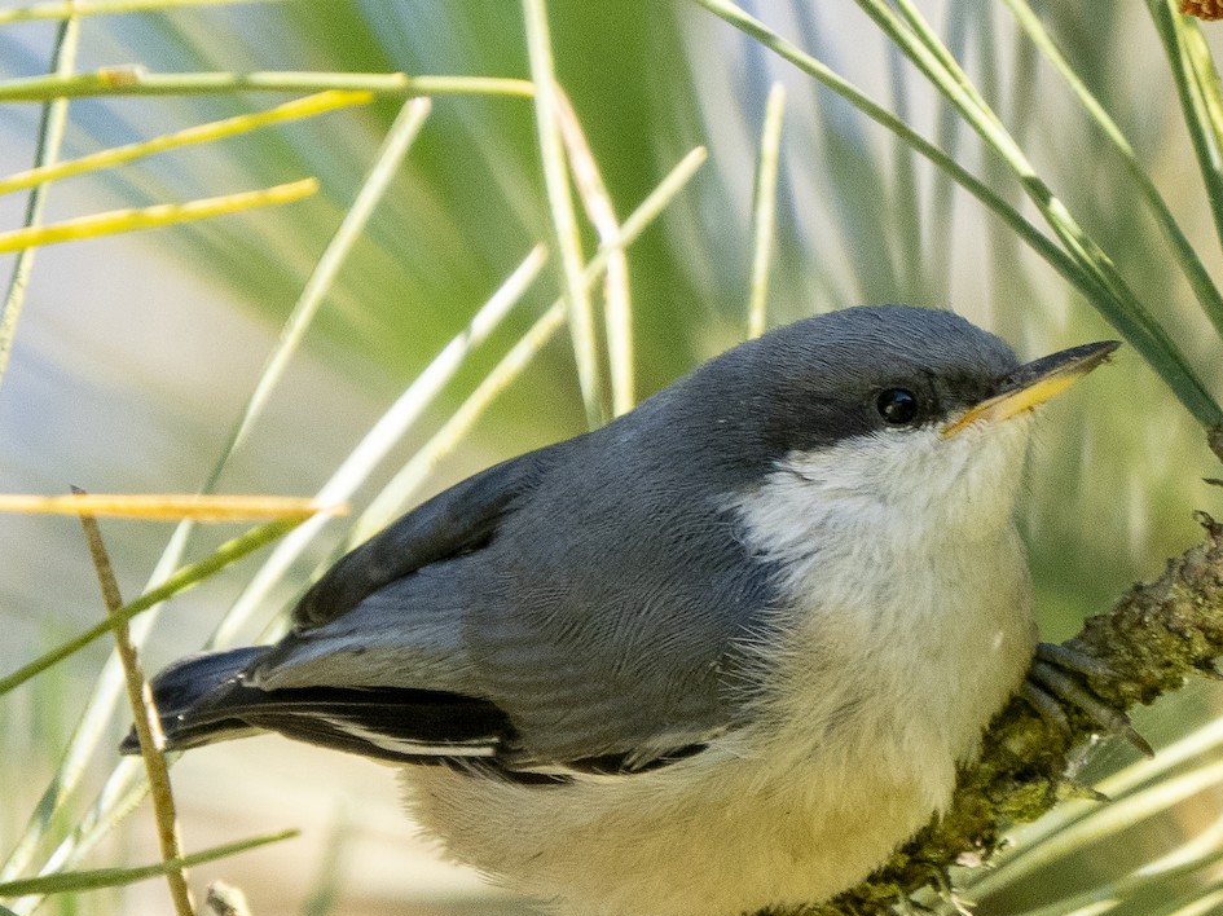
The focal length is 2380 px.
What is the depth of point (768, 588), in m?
0.225
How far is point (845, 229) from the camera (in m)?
0.237
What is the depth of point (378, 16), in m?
0.219
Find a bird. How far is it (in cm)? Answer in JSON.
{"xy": [689, 624], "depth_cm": 22.7}
